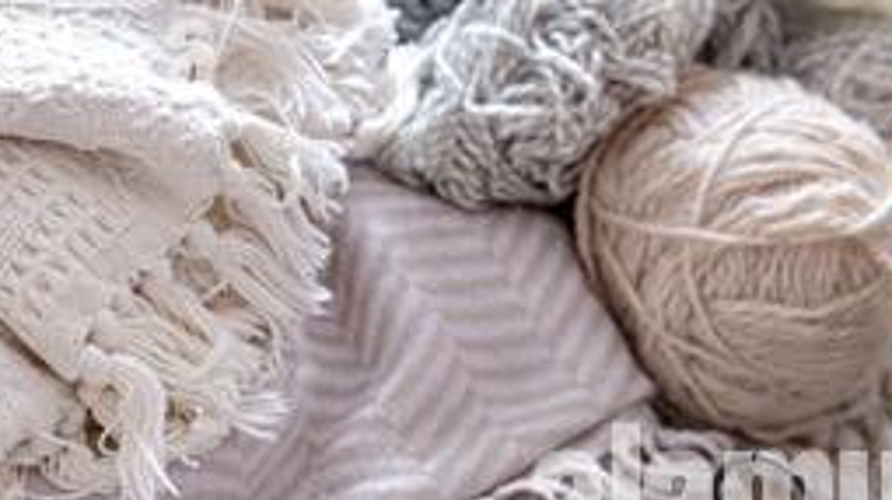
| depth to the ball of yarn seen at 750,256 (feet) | 4 |
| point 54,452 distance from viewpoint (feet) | 4 |
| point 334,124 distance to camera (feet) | 4 |
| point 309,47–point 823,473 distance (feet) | 1 |
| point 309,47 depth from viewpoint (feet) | 4 |
